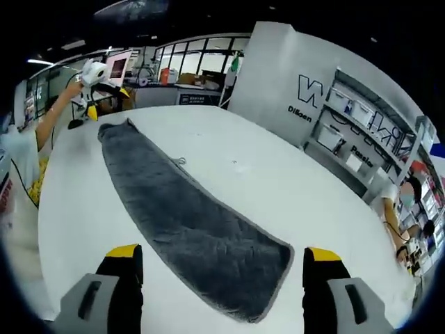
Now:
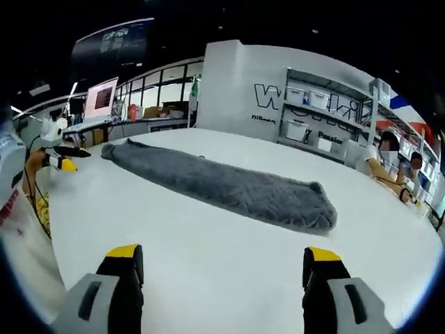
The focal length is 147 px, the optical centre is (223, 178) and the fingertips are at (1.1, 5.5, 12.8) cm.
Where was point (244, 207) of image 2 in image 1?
[168, 257]
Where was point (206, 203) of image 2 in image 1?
[141, 234]
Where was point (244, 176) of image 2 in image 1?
[203, 208]
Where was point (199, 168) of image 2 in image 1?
[162, 181]
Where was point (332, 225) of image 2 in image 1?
[249, 321]
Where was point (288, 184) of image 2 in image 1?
[252, 235]
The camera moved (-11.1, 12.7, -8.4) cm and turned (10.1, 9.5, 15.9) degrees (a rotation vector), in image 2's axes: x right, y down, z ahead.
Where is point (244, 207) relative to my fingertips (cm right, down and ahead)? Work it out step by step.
Same point in image 1: (168, 257)
Lens distortion: too large to triangulate
Depth by eye: about 24.0 cm
Right of the camera = (x - centre x) * depth / focal length = (244 - 223) * 24.0 / 147 = 3.4 cm
Down from the camera = (y - centre y) * depth / focal length = (207 - 178) * 24.0 / 147 = 4.7 cm
Offset = (right, down, depth) - fingertips = (3.4, 4.7, 24.0) - (1.1, 5.5, 12.8) = (2.3, -0.8, 11.2) cm
Is that point where the fingertips would close? no
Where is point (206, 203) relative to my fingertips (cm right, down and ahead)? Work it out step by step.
Same point in image 1: (141, 234)
Lens distortion: too large to triangulate
Depth by eye: about 25.1 cm
Right of the camera = (x - centre x) * depth / focal length = (206 - 223) * 25.1 / 147 = -2.9 cm
Down from the camera = (y - centre y) * depth / focal length = (203 - 178) * 25.1 / 147 = 4.3 cm
Offset = (right, down, depth) - fingertips = (-2.9, 4.3, 25.1) - (1.1, 5.5, 12.8) = (-4.0, -1.2, 12.3) cm
Is that point where the fingertips would close? no
